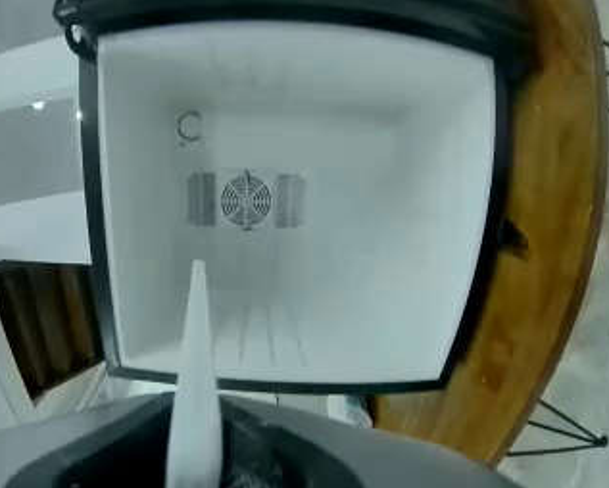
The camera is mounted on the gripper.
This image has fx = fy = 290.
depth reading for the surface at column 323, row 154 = 505 mm
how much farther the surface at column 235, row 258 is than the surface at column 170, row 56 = 242 mm
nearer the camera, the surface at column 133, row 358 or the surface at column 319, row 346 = the surface at column 133, row 358
